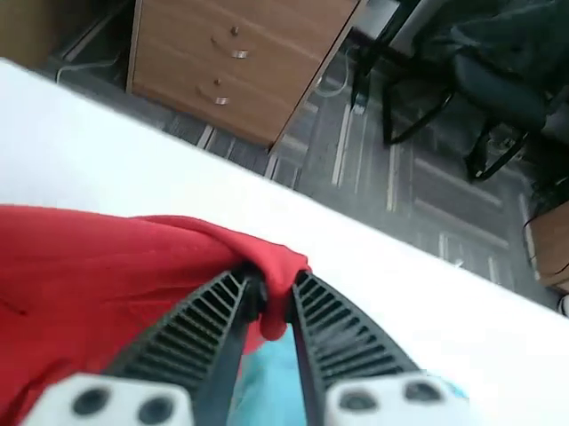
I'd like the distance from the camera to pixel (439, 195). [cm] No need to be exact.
164 cm
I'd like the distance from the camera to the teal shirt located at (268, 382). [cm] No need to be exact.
26 cm
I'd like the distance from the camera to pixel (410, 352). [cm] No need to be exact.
35 cm
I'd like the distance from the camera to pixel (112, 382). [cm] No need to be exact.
8 cm
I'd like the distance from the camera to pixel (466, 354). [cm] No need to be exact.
37 cm
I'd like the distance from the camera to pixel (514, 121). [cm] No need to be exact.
152 cm
